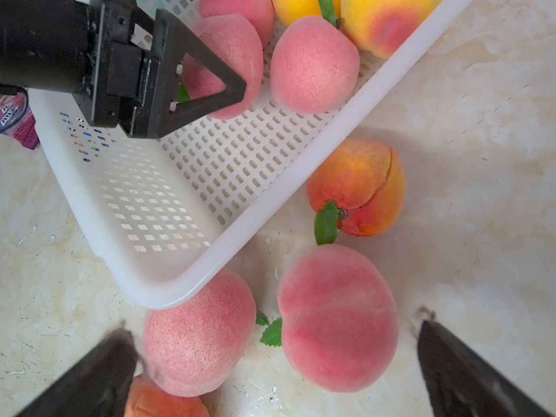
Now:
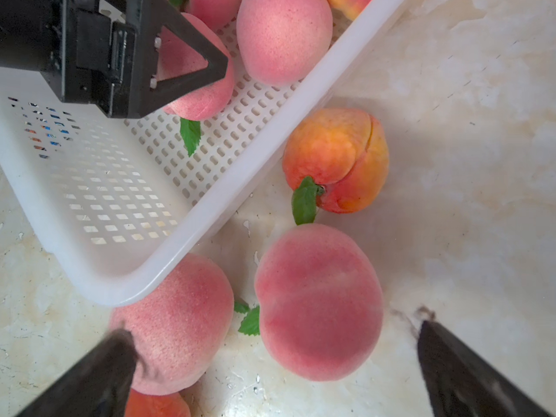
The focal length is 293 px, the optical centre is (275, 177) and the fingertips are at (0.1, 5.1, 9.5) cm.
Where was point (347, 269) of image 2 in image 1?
[367, 289]
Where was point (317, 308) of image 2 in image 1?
[339, 322]
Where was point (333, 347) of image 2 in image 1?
[353, 359]
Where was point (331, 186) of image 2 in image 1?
[352, 211]
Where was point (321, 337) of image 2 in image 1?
[342, 350]
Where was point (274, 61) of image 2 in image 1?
[304, 94]
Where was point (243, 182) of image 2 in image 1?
[278, 204]
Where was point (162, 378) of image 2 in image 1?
[191, 380]
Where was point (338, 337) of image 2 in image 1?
[358, 351]
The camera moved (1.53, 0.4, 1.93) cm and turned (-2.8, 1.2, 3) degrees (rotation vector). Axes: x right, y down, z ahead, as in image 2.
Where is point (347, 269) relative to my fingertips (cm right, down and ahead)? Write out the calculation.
Same point in image 1: (367, 289)
Lens distortion: small
Without the rotation = (367, 289) rotated by (2.8, -1.2, -3) degrees = (364, 268)
Parallax in x = 364 - 347 = 17 px
Pixels from centre = 364 - 275 = 89 px
Depth = (focal length × move right - pixels from centre × move ahead) / parallax = (293 × 1.53 - 89 × 1.93) / 17 = (448.29 - 171.77) / 17 = 276.52 / 17 = 16.3 cm
Right of the camera ≈ 4.0 cm
Down from the camera ≈ 4.8 cm
From the fingertips = (right, down, depth) - fingertips = (4.0, 4.8, 16.3) - (0.1, 5.1, 9.5) = (3.9, -0.3, 6.8) cm
Between the fingers? no
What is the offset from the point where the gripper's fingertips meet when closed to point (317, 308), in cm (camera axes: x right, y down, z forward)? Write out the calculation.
Same point in image 1: (339, 322)
Lens distortion: small
Without the rotation = (339, 322) rotated by (2.8, -1.2, -3) degrees = (338, 301)
Parallax in x = 338 - 317 = 21 px
Pixels from centre = 338 - 275 = 63 px
Depth = (focal length × move right - pixels from centre × move ahead) / parallax = (293 × 1.53 - 63 × 1.93) / 21 = (448.29 - 121.59) / 21 = 326.7 / 21 = 15.6 cm
Right of the camera ≈ 2.2 cm
Down from the camera ≈ 6.5 cm
From the fingertips = (right, down, depth) - fingertips = (2.2, 6.5, 15.6) - (0.1, 5.1, 9.5) = (2.1, 1.4, 6.1) cm
Between the fingers? no
